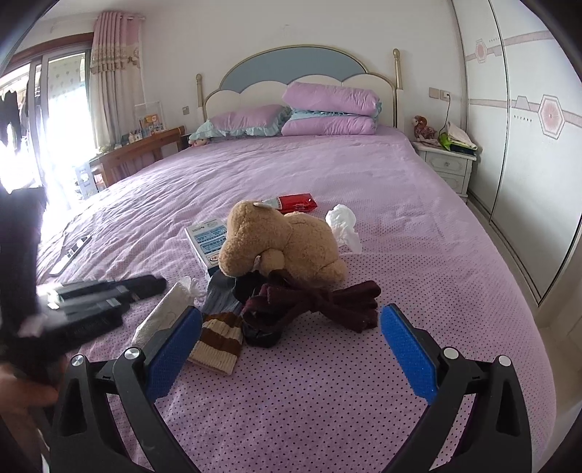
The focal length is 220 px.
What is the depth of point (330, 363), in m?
0.148
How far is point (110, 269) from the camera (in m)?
0.287
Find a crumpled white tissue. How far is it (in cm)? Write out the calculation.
Position in the image: (342, 225)
Edges: (334, 206), (358, 253)
Size in the image = √((358 - 334)² + (253 - 206)²) = 53 px
Physical size ≈ 6.7 cm
Distance = focal length × physical size / size in the image = 220 × 6.7 / 53 = 27.8 cm
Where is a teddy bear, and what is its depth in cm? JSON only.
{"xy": [280, 247], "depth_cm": 19.4}
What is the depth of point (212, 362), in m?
0.149
